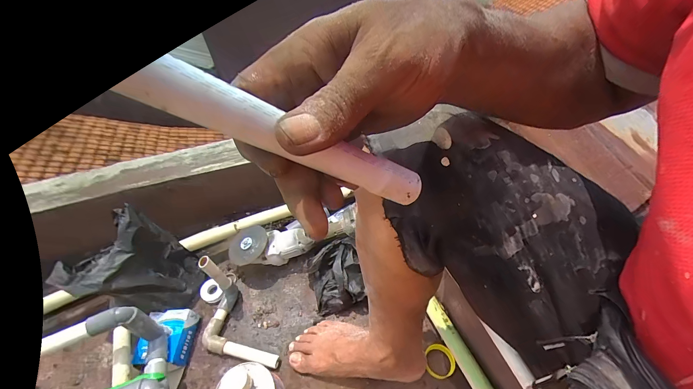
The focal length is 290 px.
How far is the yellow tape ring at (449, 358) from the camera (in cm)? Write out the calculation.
Edge pixels: (440, 343), (440, 380)
Real span ≈ 7.0 cm
Span in the image = 380 − 343 = 37 px
Depth = focal length × real span / span in the image = 290 × 7.0 / 37 = 54.9 cm
